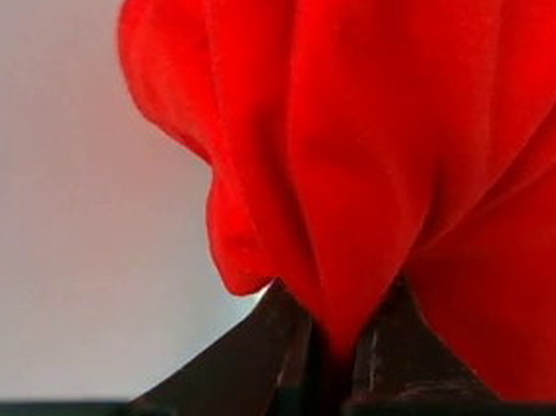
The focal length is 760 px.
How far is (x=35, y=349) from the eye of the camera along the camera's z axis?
1.110 feet

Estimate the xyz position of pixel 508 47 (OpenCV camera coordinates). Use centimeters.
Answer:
(4.1, -2.9, 13.2)

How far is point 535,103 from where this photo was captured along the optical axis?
0.134 meters

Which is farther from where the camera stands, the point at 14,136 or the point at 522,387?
the point at 14,136

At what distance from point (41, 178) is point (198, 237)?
0.109 metres

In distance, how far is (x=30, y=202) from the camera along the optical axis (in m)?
0.330

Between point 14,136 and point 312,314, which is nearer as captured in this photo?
point 312,314

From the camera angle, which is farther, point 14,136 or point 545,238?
point 14,136

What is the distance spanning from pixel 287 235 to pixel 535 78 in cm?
5.7

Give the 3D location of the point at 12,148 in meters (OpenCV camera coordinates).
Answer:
(-0.106, -0.024, 0.322)

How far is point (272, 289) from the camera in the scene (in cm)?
12.3

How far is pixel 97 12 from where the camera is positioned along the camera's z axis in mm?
354

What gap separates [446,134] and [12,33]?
0.242 meters

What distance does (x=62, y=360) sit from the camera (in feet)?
1.152

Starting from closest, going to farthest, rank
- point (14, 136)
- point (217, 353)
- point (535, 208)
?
point (217, 353), point (535, 208), point (14, 136)

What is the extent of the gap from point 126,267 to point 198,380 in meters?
0.297

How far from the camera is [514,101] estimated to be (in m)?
0.132

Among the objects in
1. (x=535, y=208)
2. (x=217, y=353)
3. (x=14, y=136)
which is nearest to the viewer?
(x=217, y=353)

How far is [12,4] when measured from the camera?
31.6cm

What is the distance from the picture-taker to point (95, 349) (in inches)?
14.42

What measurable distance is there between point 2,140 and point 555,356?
0.782 feet

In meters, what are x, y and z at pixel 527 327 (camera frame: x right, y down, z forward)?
(0.052, 0.025, 0.154)

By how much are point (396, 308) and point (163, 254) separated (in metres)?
0.299
